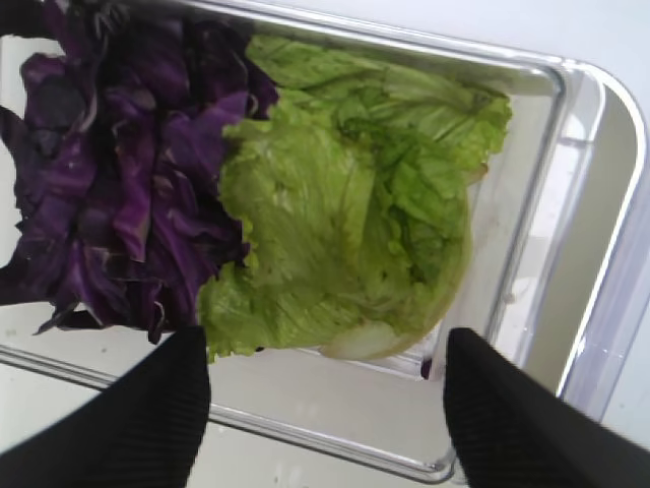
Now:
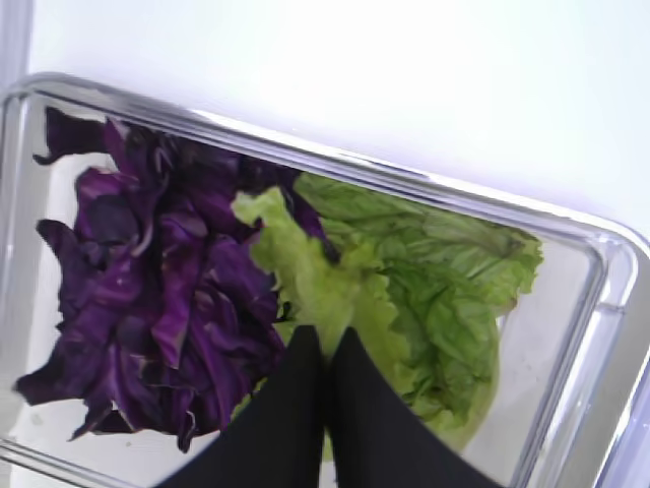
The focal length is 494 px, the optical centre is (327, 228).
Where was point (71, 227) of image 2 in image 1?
[21, 116]
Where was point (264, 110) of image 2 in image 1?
out of view
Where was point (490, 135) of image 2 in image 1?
out of view
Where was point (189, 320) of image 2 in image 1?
[151, 210]
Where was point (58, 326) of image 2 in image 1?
[18, 226]
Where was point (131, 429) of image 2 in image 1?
[100, 325]
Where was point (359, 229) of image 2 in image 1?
[318, 97]
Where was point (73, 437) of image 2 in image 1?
[39, 331]
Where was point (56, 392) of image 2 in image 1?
[20, 292]
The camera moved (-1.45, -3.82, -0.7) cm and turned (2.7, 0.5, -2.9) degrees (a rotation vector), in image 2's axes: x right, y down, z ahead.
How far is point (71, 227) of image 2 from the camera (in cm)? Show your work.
In image 1: (21, 116)
Lens distortion: small
With the camera's turn undone = (21, 116) rotated by (-2.7, -0.5, 2.9) degrees = (24, 124)
Parallax in y = 124 - 227 = -103 px
Pixels from centre = 124 - 228 = -104 px
Depth = (focal length * move down - pixels from centre * move ahead) / parallax = (494 * (-3.82) - (-104) * (-0.7)) / (-103) = (-1887.08 - 72.8) / (-103) = -1959.88 / (-103) = 19.0 cm
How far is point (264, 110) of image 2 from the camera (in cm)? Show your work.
In image 1: out of view, so can't triangulate
Depth by eye: about 19.1 cm
